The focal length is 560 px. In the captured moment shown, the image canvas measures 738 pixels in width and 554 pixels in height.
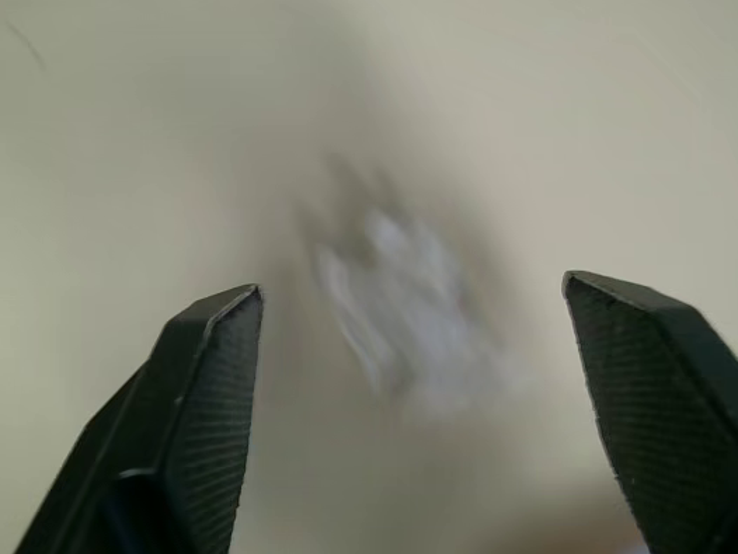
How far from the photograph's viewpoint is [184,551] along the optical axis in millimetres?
63

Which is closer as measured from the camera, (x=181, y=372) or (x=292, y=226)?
(x=181, y=372)

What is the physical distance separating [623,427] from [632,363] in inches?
0.40

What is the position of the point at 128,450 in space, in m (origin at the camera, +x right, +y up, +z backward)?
(-0.026, -0.019, -0.060)

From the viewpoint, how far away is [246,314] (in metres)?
0.090

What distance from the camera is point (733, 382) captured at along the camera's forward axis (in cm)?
6.4

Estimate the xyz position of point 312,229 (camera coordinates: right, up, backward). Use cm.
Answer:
(-1.6, 1.3, -15.4)

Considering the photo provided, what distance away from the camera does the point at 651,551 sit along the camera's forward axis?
75 mm

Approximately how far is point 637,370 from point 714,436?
15 mm

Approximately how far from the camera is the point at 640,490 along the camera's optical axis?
77mm

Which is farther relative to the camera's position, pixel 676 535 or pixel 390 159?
pixel 390 159

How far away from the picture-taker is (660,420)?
0.233 feet

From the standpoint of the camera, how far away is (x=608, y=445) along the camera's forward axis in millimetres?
87

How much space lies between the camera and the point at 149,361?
0.227 feet

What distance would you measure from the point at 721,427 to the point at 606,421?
27 mm

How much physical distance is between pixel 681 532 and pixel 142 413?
66 millimetres

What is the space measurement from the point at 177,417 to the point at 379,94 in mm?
135

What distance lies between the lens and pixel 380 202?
0.541 feet

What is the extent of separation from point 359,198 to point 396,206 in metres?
0.012

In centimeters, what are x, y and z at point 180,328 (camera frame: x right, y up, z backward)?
(-2.5, -0.7, -7.4)
